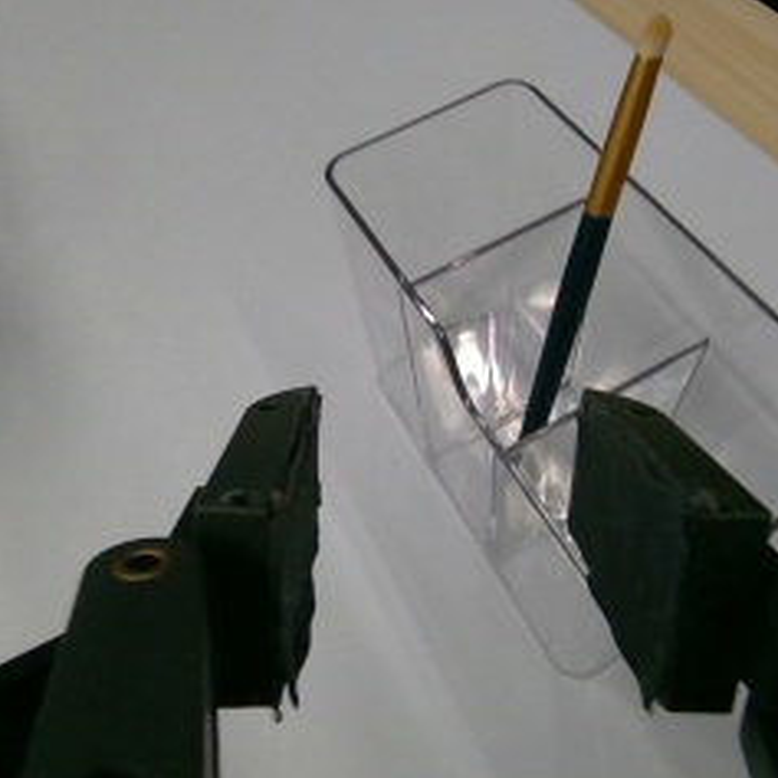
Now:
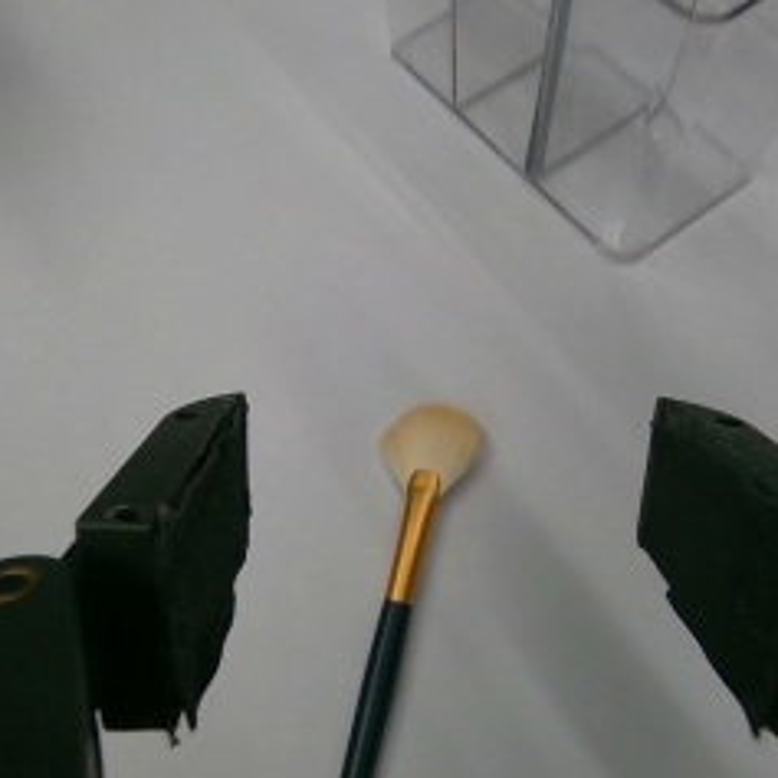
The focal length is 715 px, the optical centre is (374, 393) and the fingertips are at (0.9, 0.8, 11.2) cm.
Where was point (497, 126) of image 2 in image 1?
[462, 492]
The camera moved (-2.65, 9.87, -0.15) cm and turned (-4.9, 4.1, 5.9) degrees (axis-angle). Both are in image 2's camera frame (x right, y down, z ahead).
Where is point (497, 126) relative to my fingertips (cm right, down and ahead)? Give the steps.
Match in image 1: (462, 492)
Lens distortion: small
With the camera's turn undone = (462, 492) rotated by (4.9, -4.1, -5.9) degrees = (416, 423)
Parallax in y = 423 - 126 = 297 px
Pixels from centre = 423 - 393 = 30 px
Depth = (focal length * move down - pixels from centre * move ahead) / parallax = (715 * 9.87 - 30 * (-0.15)) / 297 = (7057.05 - (-4.5)) / 297 = 7061.55 / 297 = 23.8 cm
Right of the camera = (x - centre x) * depth / focal length = (497 - 374) * 23.8 / 715 = 4.1 cm
Down from the camera = (y - centre y) * depth / focal length = (126 - 393) * 23.8 / 715 = -8.9 cm
Offset = (right, down, depth) - fingertips = (4.1, -8.9, 23.8) - (0.9, 0.8, 11.2) = (3.2, -9.7, 12.6) cm
If I closed now, would that point be between the fingertips? no
